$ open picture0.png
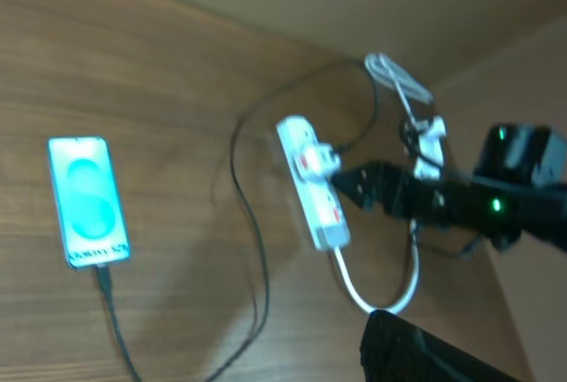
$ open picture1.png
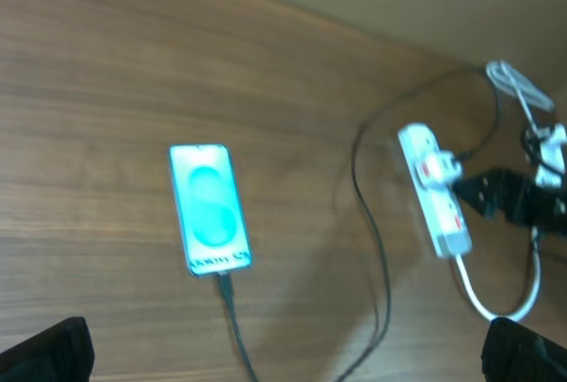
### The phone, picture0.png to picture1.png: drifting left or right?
Right

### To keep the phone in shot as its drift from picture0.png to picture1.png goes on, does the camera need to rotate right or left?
Right

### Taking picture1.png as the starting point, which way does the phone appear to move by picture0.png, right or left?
Left

